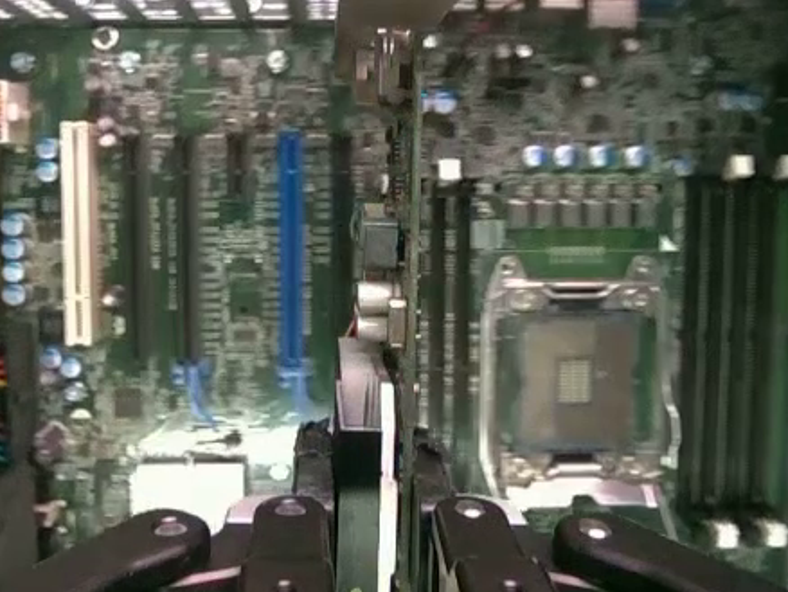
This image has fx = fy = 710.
To crop the gpu out of this picture while leaving the CPU socket in, which edge, left or right, should the crop come from? Answer: Left.
If the camera image were flipped horizontally, on which side of the gpu would the CPU socket appear, right or left? Answer: Left.
